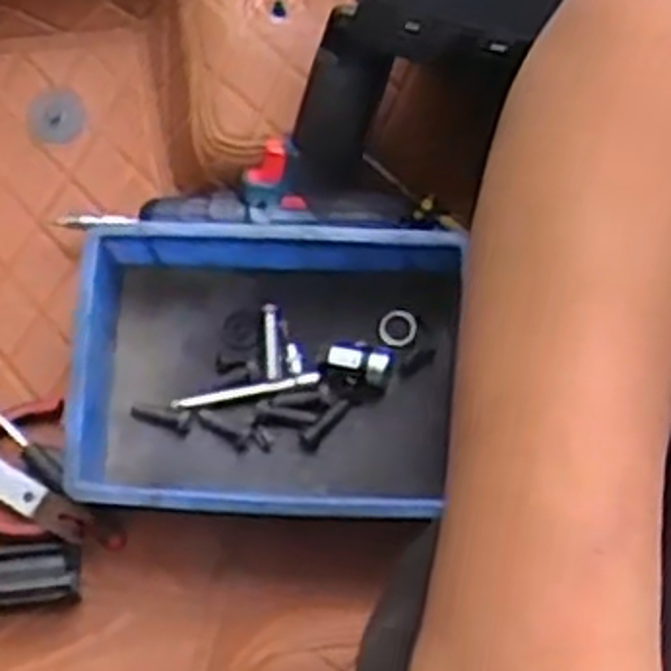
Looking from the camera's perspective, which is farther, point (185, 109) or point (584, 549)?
point (185, 109)

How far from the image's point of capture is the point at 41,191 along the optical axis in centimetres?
83.2

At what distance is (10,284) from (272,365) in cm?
19.9

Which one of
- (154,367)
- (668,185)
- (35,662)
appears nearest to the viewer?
(668,185)

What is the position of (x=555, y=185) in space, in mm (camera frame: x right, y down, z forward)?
(62, -42, 322)

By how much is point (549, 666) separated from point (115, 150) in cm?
65.8

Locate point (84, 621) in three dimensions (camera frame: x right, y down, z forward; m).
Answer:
(-0.158, 0.178, 0.730)

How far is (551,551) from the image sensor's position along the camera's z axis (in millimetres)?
254

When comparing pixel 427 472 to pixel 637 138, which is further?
pixel 427 472

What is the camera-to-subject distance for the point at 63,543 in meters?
0.734

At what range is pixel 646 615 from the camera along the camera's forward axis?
24.7cm

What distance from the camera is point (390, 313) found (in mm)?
789

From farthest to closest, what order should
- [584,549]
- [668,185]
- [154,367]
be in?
[154,367] → [668,185] → [584,549]

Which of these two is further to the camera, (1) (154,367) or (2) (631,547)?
(1) (154,367)

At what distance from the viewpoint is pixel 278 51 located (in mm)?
794

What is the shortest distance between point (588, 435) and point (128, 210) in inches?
23.19

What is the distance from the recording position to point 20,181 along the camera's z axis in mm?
836

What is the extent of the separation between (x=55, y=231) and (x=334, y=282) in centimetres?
20.4

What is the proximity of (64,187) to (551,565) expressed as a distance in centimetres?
64.9

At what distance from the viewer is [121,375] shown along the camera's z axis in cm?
78.4

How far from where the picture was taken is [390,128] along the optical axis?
2.777 ft

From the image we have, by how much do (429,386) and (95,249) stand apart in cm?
23.7

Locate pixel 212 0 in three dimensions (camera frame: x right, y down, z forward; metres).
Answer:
(-0.088, -0.238, 0.799)
